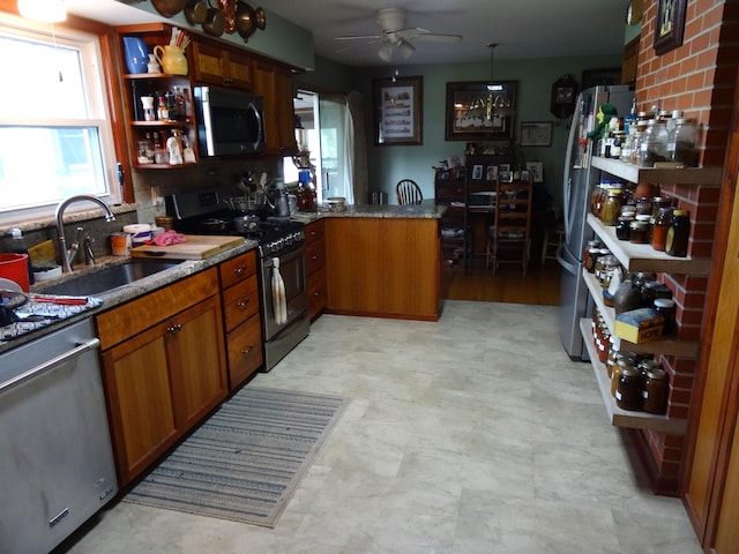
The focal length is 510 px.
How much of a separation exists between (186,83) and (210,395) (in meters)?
1.71

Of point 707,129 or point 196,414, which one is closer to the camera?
point 707,129

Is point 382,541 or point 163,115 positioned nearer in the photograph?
point 382,541

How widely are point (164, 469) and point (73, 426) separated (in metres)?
0.63

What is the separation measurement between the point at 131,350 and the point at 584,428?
214 centimetres

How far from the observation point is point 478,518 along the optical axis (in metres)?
1.96

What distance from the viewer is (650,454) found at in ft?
7.32

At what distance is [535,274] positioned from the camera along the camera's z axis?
18.4 ft

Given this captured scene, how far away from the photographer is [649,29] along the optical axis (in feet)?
8.14

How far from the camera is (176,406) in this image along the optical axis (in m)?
2.36

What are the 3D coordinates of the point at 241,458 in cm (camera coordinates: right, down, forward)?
(-59, 84, 237)

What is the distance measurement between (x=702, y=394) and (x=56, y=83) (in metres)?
3.17

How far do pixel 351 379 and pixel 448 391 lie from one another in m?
0.60

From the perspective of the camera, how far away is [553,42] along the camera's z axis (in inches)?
205

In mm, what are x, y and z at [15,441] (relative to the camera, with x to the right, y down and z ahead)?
(-1085, 504, 1575)

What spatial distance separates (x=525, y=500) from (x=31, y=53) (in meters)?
2.96

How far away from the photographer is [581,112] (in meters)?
3.25

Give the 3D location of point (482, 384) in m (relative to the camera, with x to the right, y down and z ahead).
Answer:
(0.67, 0.64, 3.06)

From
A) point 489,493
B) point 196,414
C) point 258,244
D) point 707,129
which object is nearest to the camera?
point 707,129

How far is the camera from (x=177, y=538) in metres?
1.89

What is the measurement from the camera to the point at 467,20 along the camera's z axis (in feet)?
13.7

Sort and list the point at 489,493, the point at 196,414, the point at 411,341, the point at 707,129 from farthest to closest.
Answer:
the point at 411,341 > the point at 196,414 > the point at 489,493 > the point at 707,129

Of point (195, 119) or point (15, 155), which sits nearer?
point (15, 155)
